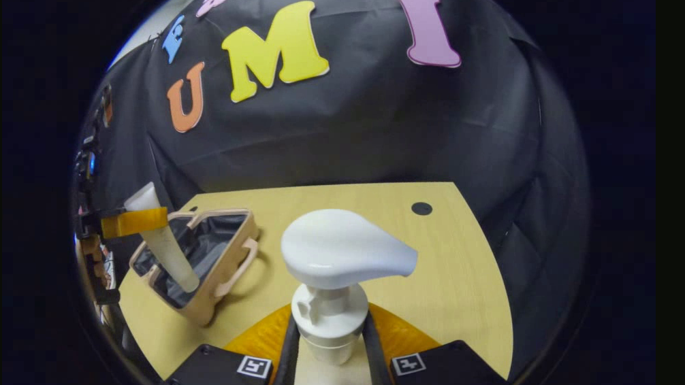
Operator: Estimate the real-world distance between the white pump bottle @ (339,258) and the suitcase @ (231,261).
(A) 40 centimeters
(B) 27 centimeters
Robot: A
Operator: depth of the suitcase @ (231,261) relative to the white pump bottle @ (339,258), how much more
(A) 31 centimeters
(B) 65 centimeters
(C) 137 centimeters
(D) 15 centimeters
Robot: A
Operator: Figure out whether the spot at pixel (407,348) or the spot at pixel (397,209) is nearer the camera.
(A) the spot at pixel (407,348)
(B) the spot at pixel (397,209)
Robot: A
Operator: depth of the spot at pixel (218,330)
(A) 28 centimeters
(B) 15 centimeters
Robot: A
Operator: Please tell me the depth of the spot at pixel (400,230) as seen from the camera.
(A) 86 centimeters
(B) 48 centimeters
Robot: B
